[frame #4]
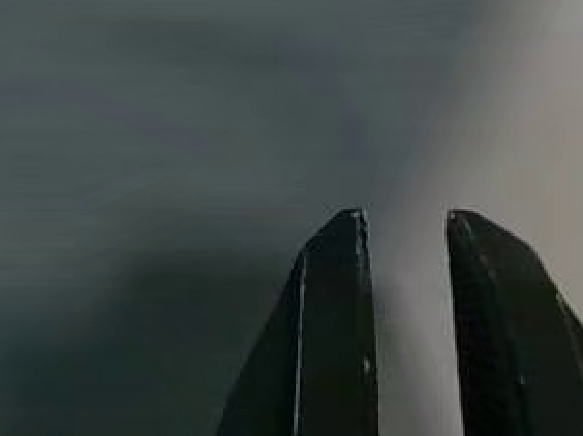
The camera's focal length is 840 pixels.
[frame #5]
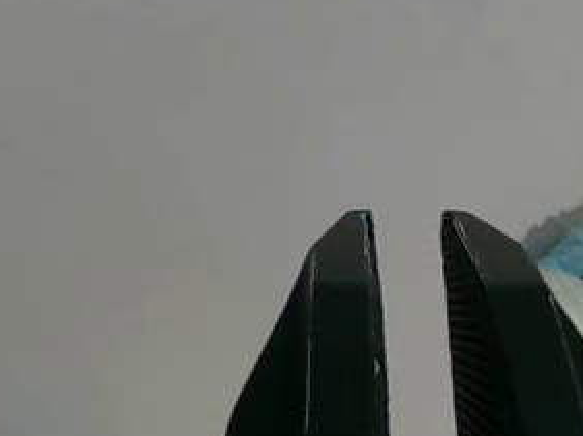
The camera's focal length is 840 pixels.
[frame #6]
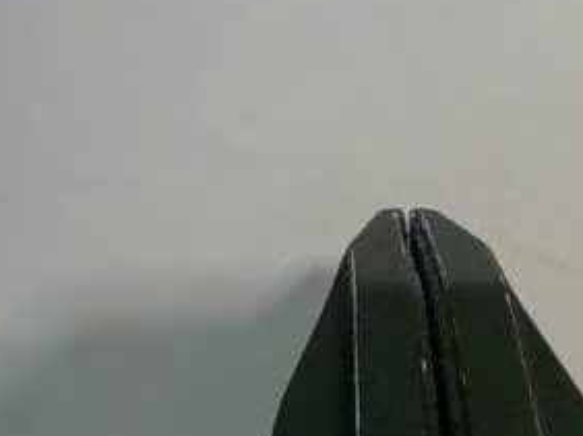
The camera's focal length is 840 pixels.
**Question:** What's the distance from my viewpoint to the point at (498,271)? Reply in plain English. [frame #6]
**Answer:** The point at (498,271) is at a depth of 0.087 m.

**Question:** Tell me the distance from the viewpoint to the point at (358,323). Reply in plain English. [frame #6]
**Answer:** As far as I can tell, the point at (358,323) is 0.080 m from the camera.

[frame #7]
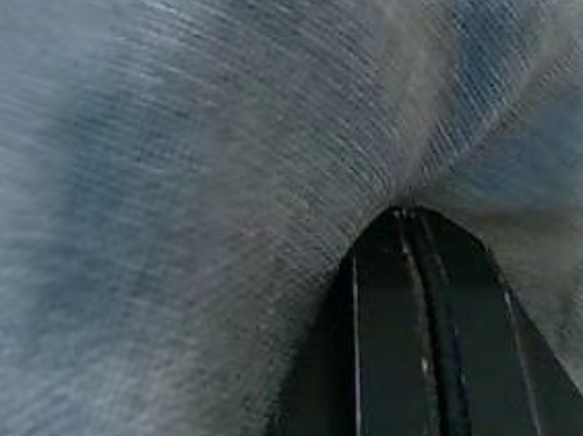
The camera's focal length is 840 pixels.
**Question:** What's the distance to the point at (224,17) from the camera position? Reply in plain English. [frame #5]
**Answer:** From where the picture was taken, the point at (224,17) is about 0.399 m away.

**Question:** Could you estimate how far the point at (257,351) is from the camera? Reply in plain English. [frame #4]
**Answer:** The depth at the point at (257,351) is 0.082 m.

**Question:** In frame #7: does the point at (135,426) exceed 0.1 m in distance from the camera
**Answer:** No.

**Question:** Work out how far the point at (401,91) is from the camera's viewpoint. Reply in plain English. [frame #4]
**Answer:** The distance from the camera to the point at (401,91) is 0.149 m.

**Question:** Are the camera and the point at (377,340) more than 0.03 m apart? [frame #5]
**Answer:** Yes.

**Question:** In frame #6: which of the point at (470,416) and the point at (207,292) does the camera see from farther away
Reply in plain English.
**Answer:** Between the point at (470,416) and the point at (207,292), the object deeper in the scene is the point at (207,292).

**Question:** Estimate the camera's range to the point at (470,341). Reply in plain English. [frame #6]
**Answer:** From where the picture was taken, the point at (470,341) is about 0.076 m away.

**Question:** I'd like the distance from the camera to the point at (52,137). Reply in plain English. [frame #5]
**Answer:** Measured from the camera, the point at (52,137) is 0.327 m away.

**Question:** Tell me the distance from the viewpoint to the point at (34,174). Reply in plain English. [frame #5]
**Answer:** The distance between the camera and the point at (34,174) comes out to 0.319 m.

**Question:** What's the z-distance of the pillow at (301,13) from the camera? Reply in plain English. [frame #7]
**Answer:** The pillow at (301,13) is at a depth of 0.074 m.

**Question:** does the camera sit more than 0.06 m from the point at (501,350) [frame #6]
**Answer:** Yes.

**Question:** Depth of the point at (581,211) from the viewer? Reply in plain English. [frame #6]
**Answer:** The camera sees the point at (581,211) at a depth of 0.127 m.

